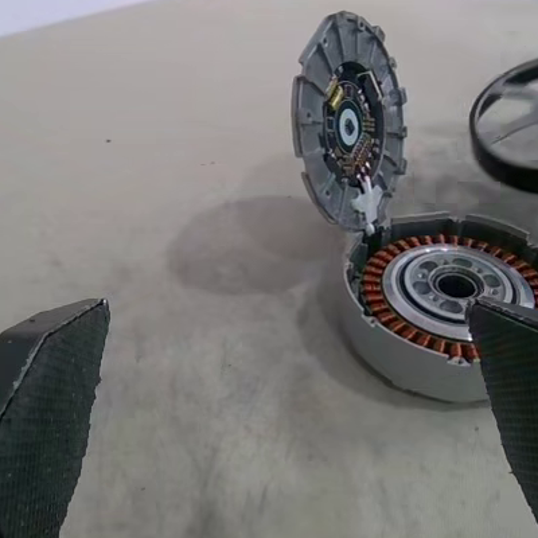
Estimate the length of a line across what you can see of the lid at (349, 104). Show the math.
Actual span: about 8.6 cm
Edges: (349, 12), (349, 229)
Apparent span = 229 - 12 = 217 px
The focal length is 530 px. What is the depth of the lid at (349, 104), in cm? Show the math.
Distance from the camera = focal length * actual span / apparent span = 530 * 8.6 / 217 = 21.0 cm
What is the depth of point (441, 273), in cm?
21.5
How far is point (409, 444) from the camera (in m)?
0.179
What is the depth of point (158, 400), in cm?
20.0
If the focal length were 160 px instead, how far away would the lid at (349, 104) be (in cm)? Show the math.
Distance from the camera = focal length * actual span / apparent span = 160 * 8.6 / 217 = 6.3 cm
